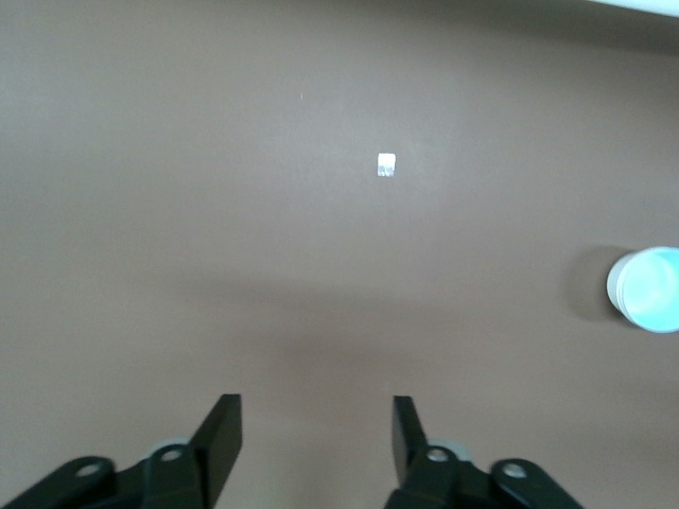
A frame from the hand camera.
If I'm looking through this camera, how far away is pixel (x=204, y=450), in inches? About 4.7 in
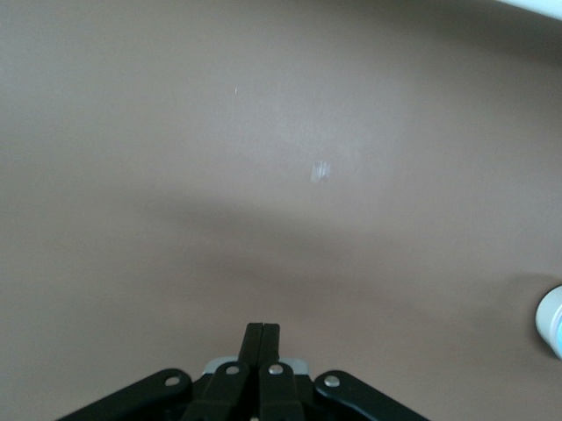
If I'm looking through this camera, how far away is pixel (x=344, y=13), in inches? About 17.2 in
